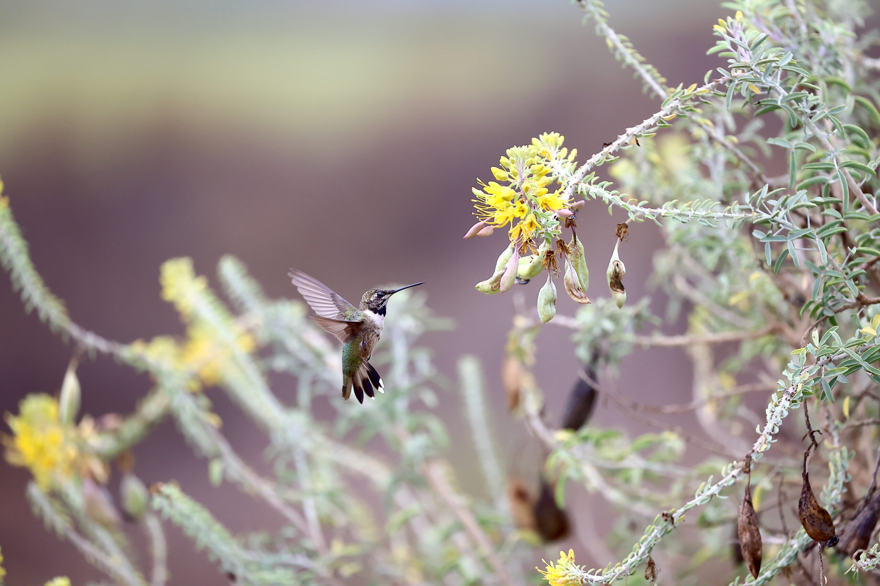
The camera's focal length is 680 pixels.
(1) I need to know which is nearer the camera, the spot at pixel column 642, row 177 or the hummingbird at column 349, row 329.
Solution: The hummingbird at column 349, row 329
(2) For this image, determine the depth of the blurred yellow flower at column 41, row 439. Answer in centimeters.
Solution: 45.1 centimeters
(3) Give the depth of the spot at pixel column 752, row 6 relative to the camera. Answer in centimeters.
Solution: 30.9 centimeters
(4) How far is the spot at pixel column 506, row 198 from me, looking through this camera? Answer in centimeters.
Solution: 24.8 centimeters
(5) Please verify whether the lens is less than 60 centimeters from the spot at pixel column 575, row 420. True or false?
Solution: True
